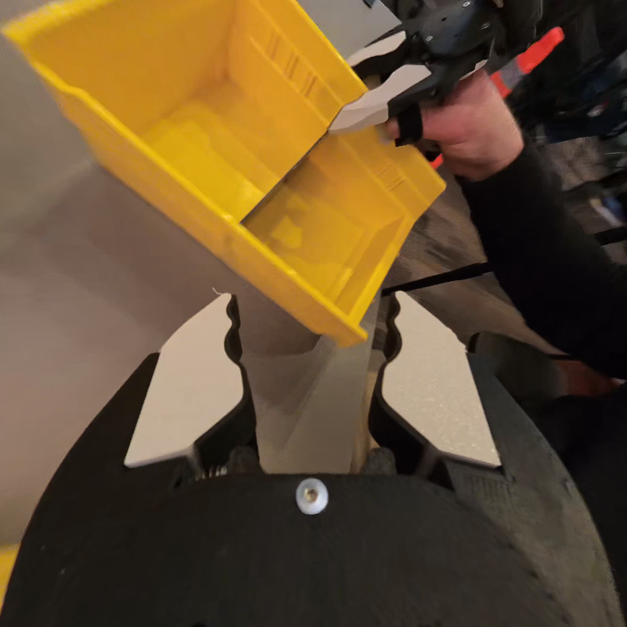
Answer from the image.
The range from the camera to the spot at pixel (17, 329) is 20 centimeters.
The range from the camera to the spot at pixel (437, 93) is 22 centimeters.
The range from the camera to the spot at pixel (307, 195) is 33 centimeters.
